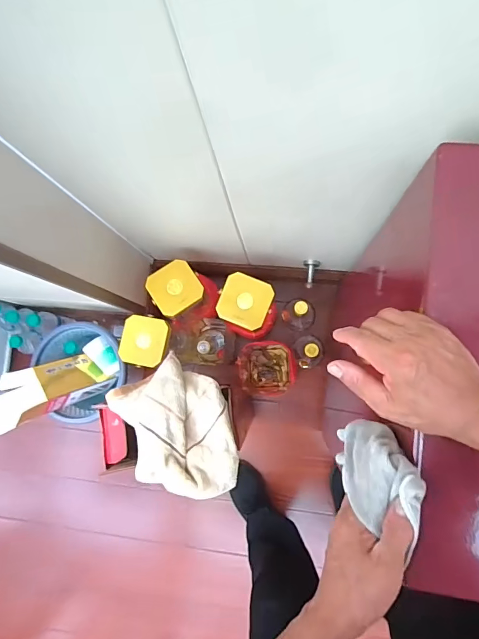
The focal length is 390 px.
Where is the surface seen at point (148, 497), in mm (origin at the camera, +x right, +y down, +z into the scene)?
(-467, 918, 2000)

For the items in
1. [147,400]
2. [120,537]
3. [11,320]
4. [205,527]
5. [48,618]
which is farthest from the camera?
[205,527]

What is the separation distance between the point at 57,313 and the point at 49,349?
0.409ft

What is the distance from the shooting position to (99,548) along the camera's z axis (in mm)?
1829

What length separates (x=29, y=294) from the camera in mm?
1042

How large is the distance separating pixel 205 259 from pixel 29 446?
1.176 m

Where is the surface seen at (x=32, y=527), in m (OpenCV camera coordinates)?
(-0.950, 0.953, 1.768)

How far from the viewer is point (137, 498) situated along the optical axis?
6.524 feet

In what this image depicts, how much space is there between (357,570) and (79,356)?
86.1cm

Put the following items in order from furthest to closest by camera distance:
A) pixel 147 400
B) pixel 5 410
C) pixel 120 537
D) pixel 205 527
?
pixel 205 527 > pixel 120 537 > pixel 5 410 > pixel 147 400

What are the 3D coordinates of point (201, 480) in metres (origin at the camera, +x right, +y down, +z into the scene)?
(-0.068, 0.284, 0.691)

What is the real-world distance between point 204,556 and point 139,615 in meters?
0.395

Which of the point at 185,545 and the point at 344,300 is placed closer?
the point at 344,300

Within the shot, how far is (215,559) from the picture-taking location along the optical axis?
203.5 centimetres

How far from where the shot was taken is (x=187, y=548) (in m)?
2.014

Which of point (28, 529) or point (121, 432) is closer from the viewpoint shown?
point (121, 432)

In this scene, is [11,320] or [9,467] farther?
[9,467]

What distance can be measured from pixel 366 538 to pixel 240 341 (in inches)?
34.13

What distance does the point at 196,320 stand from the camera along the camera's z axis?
1146mm

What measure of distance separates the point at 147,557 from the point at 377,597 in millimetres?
1932

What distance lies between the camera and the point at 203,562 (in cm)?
201.1

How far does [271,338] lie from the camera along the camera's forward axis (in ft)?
3.909

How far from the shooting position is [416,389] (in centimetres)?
32.2
